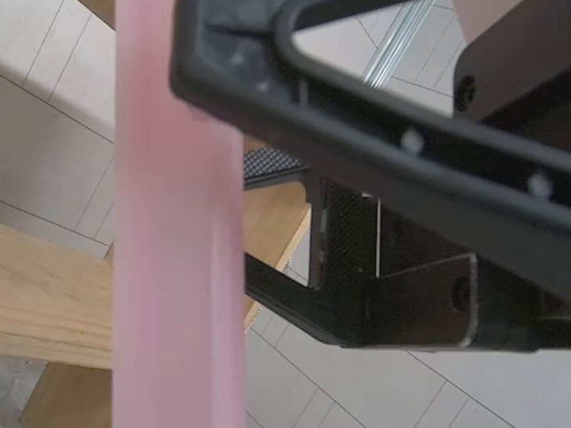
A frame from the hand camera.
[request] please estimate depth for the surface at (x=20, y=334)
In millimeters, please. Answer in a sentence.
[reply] The camera is 305 millimetres from the surface at (x=20, y=334).
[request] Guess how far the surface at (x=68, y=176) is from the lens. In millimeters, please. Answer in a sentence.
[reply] It's 677 millimetres away.
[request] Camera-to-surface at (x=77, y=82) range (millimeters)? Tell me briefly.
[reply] About 639 millimetres from the camera.
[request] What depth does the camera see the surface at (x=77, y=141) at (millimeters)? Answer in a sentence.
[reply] The camera is 667 millimetres from the surface at (x=77, y=141).
